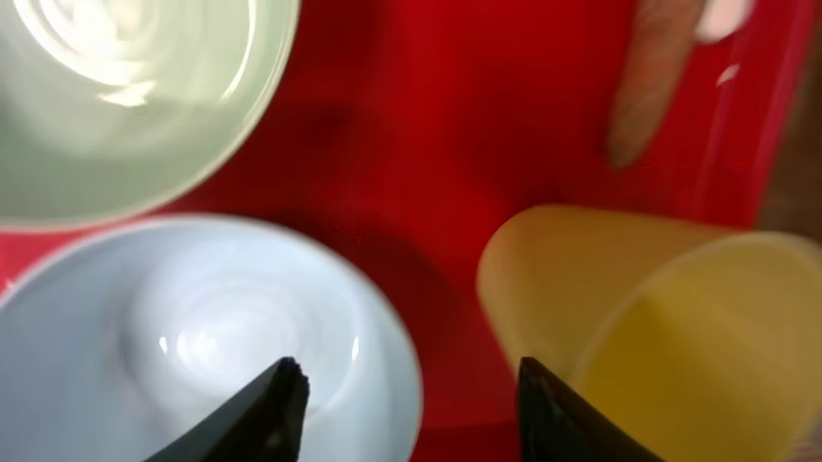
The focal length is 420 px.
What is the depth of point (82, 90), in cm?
13.1
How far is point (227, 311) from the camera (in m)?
0.158
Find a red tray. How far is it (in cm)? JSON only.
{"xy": [432, 128], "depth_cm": 15.7}
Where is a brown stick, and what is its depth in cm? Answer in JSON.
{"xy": [665, 19], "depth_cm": 14.2}
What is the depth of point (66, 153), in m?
0.133
